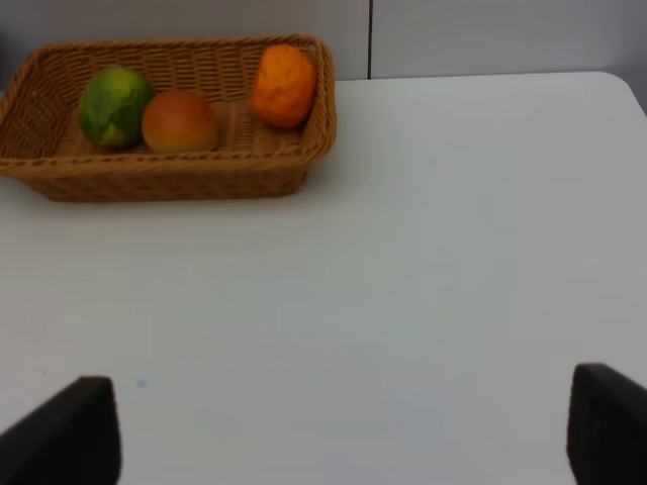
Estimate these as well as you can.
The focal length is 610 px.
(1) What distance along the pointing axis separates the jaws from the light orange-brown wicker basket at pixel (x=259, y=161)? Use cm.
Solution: It's 37 cm.
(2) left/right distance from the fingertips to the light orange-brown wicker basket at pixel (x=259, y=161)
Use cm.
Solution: 5 cm left to line up with the light orange-brown wicker basket at pixel (x=259, y=161).
